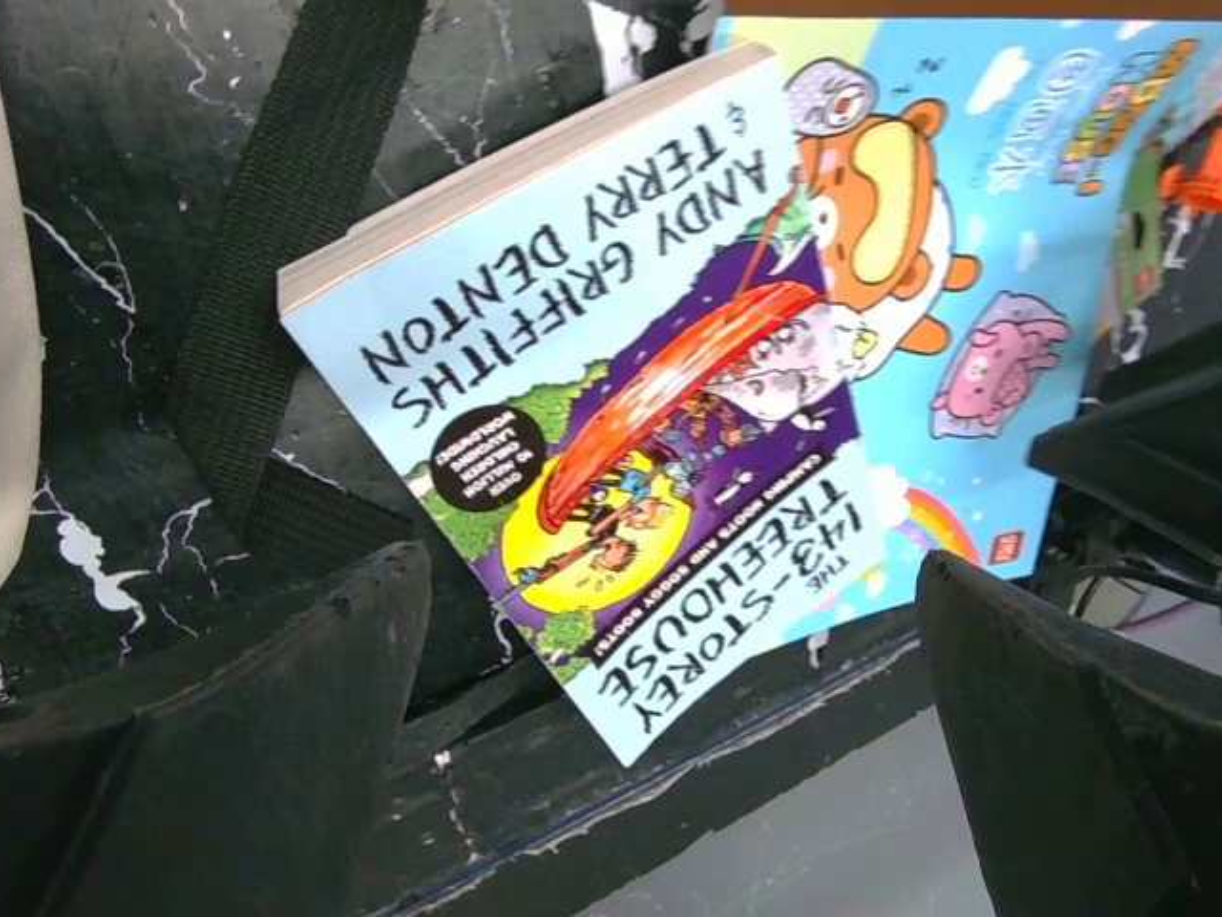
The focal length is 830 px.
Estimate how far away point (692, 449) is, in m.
0.252
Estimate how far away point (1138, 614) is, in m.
0.515
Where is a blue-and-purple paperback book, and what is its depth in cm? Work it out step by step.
Location: (632, 423)
Endpoints: (440, 528), (817, 250)
Apparent span = sqrt((817 - 440)^2 + (528 - 250)^2) = 468 px
True span ≈ 12.9 cm
Depth = focal length * true span / apparent span = 830 * 12.9 / 468 = 22.9 cm
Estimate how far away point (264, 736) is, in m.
0.092
